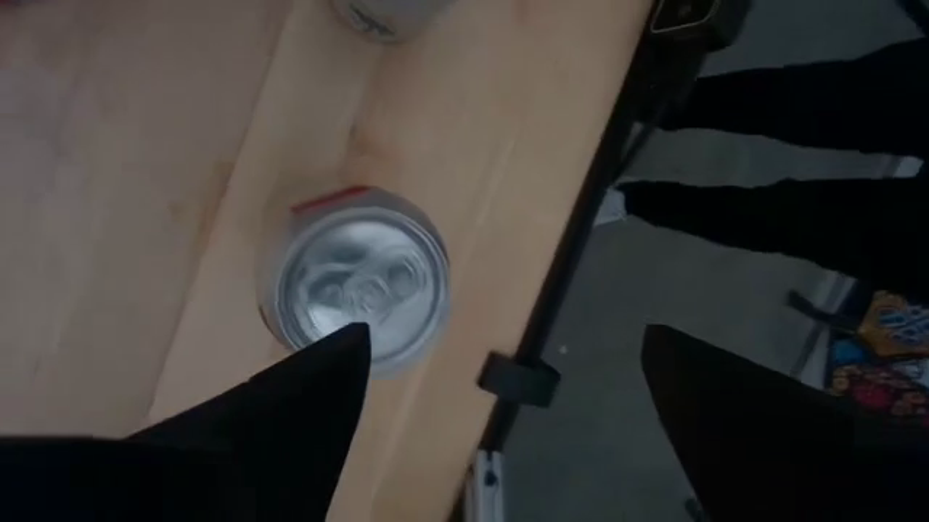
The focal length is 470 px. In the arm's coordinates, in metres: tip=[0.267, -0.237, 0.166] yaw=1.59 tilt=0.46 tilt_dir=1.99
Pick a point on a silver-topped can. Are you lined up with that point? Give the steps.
Silver-topped can: at (357, 284)
Going straight down, the gripper lands at: (436, 299)
Error right in the picture ≈ -0.025 m
Error up in the picture ≈ 0.007 m
Picture right, in the arm's axes = (cos(yaw), sin(yaw)) = (cos(1.59), sin(1.59)) = (-0.019, 1.000)
Picture up, in the arm's axes = (-sin(yaw), cos(yaw)) = (-1.000, -0.019)
Move = error right · picture right + error up · picture up = -0.025 · (-0.019, 1.000) + 0.007 · (-1.000, -0.019) = (-0.007, -0.025) m
New position = tip + move = (0.267, -0.237) + (-0.007, -0.025) = (0.260, -0.262) m
Length of the move = √((-0.007)² + (-0.025)²) = 0.026 m
Lined up (within 0.02 m)? 0.026 ≥ 0.02, so no
